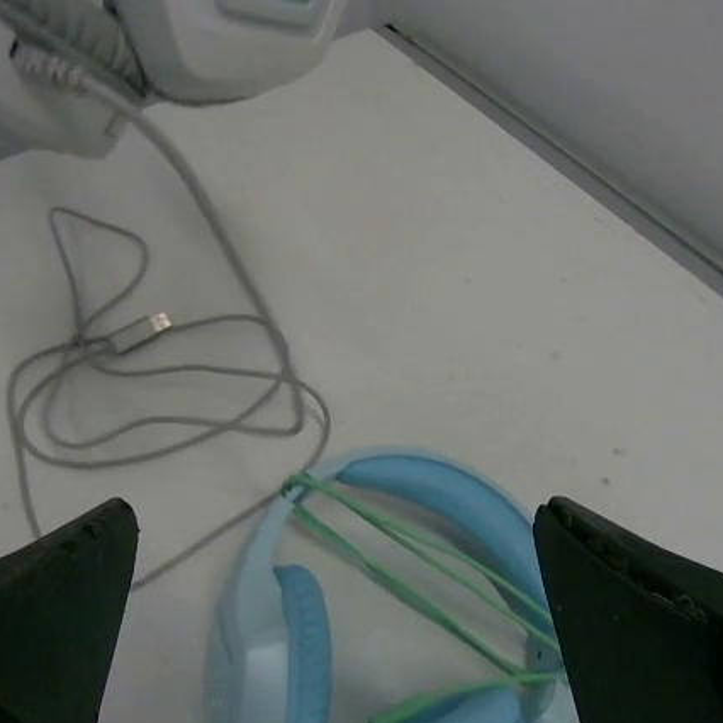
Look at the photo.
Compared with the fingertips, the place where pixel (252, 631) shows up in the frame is lower.
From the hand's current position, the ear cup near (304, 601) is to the left.
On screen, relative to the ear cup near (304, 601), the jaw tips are higher.
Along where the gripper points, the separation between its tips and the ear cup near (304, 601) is 6 cm.
